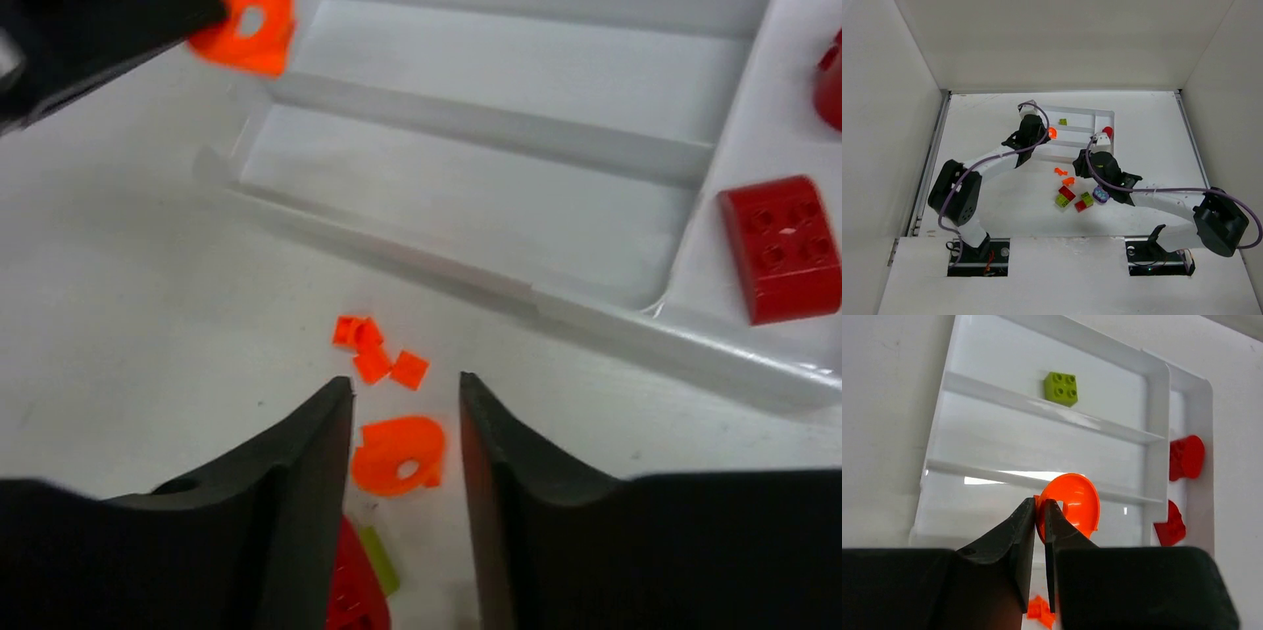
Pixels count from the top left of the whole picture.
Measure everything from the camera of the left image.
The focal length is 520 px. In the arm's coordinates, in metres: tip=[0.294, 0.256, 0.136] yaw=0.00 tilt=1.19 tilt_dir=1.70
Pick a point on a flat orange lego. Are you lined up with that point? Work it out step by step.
Flat orange lego: pixel (399, 455)
Where the gripper would land if lowered straight down: (486, 421)
Gap right in the image ~ -0.043 m
Gap up in the image ~ -0.015 m
Image right, in the arm's axes = (cos(yaw), sin(yaw)) = (cos(0.00), sin(0.00)) = (1.000, 0.000)
Image up, in the arm's axes = (-sin(yaw), cos(yaw)) = (0.000, 1.000)
Move = gap right * image right + gap up * image up = -0.043 * (1.000, 0.000) + (-0.015) * (0.000, 1.000) = (-0.043, -0.015) m
Target = tip + move = (0.294, 0.256) + (-0.043, -0.015) = (0.251, 0.241) m
Length of the move = sqrt((-0.043)**2 + (-0.015)**2) = 0.046 m
Lined up (within 0.02 m)? 0.046 >= 0.02, so no
